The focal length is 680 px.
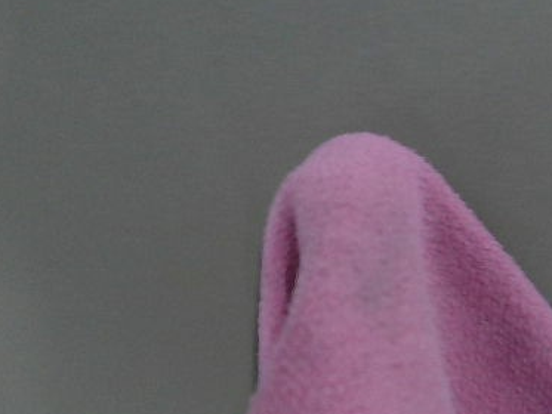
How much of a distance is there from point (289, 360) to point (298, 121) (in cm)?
5.8

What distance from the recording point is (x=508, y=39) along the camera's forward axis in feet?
0.55

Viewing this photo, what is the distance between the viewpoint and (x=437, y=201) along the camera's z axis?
0.17m

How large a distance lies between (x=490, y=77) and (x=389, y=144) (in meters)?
0.03

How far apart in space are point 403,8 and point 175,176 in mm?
70

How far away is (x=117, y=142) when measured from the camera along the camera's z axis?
0.17 m

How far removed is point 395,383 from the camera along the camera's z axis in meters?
0.15

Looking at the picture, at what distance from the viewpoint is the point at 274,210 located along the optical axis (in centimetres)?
17.3

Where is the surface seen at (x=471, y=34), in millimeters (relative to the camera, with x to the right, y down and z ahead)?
(48, -42, 167)

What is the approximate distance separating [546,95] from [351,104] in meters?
0.05

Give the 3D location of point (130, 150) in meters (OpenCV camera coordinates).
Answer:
(-0.036, -0.014, 0.175)

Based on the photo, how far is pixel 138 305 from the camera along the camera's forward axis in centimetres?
17.8

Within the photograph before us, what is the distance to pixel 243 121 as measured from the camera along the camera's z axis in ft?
0.57

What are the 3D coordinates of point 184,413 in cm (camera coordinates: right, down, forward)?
(-2.4, 5.4, 18.0)

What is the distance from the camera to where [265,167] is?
0.17m

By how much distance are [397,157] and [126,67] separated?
0.07 meters

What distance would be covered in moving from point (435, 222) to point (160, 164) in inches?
2.76

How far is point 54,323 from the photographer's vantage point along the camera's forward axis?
18.0cm
